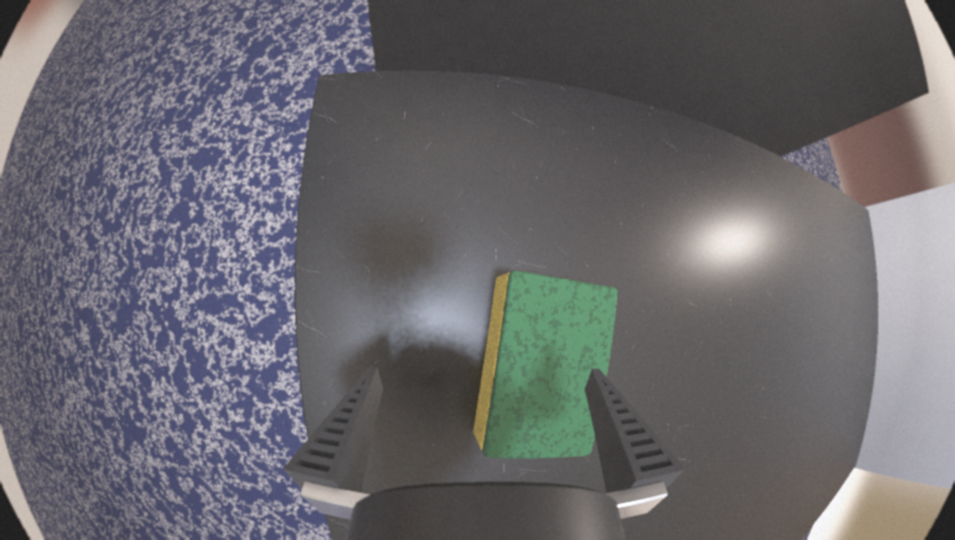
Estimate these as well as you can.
> To point the jaws dead-on at point column 433, row 444, how much should they move horizontally and vertically in the tool frame?
a: 3 cm left; 9 cm down
b: 3 cm right; 9 cm down
c: 3 cm right; 9 cm up
d: 3 cm left; 9 cm up
a
> fingers to the sponge how far
a: 19 cm
b: 12 cm
c: 8 cm
d: 5 cm
d
> Give me the depth of point column 545, row 160.
a: 14 cm
b: 23 cm
b
> What is the remaining forward travel for the fingers to reach point column 433, row 444?
a: 3 cm
b: 2 cm
b
> Sideways adjustment for point column 612, row 225?
a: 10 cm right
b: 10 cm left
a
> Is point column 545, row 160 sitting left or right of the fingertips?
a: right
b: left
a
